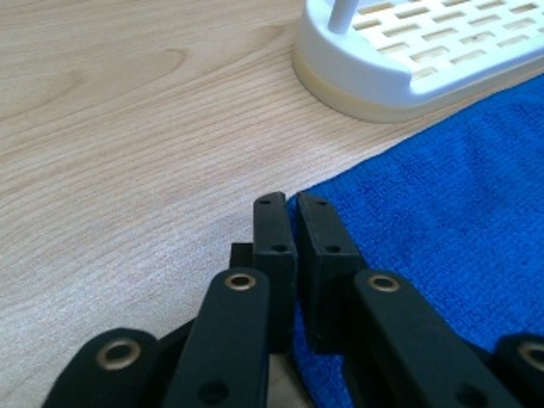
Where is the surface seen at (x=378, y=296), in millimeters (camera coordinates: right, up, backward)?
(19, -17, -67)

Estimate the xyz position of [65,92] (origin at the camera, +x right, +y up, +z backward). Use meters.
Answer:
(-0.077, 0.041, -0.132)

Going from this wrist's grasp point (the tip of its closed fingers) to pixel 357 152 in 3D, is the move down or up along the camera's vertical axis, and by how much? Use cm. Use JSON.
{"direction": "up", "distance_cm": 2.7}

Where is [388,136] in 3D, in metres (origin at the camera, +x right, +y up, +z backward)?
(0.046, 0.027, -0.149)

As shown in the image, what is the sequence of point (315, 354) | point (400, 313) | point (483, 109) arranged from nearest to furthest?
point (400, 313) < point (315, 354) < point (483, 109)

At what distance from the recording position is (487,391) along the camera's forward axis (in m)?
0.051

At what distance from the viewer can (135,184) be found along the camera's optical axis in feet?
0.386

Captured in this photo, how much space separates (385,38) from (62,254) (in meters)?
0.150

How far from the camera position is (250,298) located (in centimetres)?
6.5

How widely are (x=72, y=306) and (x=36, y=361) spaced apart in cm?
1.5

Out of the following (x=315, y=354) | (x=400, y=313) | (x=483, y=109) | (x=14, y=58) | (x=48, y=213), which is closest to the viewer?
(x=400, y=313)

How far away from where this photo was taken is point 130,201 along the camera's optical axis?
0.114 meters

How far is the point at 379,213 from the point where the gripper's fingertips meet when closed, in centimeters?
3.3

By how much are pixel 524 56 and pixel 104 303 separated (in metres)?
0.194

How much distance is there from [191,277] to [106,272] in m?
0.024

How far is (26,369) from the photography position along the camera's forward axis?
0.282ft

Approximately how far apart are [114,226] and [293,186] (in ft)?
0.195

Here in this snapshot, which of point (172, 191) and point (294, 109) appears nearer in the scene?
point (172, 191)

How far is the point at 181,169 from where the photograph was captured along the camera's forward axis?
12.4cm

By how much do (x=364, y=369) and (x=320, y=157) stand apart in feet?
0.274

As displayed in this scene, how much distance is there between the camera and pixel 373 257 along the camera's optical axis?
100mm

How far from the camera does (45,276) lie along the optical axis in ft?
0.321

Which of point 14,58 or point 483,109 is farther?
point 483,109

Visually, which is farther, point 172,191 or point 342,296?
point 172,191

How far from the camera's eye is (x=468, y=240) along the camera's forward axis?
0.416 ft

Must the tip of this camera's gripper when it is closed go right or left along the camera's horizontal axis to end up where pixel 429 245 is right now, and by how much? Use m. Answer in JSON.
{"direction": "right", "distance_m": 0.048}

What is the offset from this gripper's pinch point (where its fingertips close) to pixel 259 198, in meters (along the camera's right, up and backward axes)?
(-0.008, 0.009, 0.000)
